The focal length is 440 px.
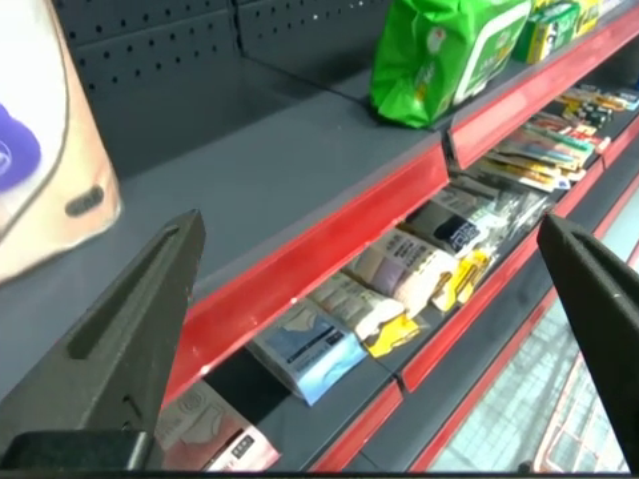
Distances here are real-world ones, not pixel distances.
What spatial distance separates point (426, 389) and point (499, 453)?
26.0cm

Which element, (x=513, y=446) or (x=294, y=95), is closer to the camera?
(x=294, y=95)

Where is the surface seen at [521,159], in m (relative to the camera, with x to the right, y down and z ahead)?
(0.496, -0.198, 1.048)

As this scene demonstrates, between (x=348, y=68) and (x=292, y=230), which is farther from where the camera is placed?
(x=348, y=68)

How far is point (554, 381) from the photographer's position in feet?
3.934

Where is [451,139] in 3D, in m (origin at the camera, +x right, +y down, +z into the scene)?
(0.123, -0.093, 0.399)

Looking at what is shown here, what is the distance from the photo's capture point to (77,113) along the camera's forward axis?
265mm

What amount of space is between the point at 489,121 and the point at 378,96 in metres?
0.122

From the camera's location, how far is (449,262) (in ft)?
2.475

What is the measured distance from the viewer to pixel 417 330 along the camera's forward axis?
0.744m

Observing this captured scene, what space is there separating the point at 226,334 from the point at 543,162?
0.998 meters

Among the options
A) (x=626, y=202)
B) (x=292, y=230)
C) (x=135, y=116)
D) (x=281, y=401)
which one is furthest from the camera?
(x=626, y=202)

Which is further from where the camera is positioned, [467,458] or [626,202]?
[626,202]

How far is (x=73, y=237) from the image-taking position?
30.0 centimetres

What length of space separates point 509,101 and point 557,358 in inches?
41.90

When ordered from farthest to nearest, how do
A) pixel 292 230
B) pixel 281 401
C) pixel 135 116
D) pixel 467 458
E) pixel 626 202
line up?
pixel 626 202 > pixel 467 458 > pixel 281 401 > pixel 135 116 > pixel 292 230

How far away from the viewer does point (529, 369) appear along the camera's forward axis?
1224 mm

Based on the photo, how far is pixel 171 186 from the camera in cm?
35.2

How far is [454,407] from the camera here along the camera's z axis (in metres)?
1.018

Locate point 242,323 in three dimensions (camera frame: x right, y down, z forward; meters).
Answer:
(-0.050, 0.056, 0.289)

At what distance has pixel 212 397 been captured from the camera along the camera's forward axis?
0.638m

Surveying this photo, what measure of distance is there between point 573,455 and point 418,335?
0.676 meters

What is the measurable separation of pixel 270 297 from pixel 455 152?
229 millimetres
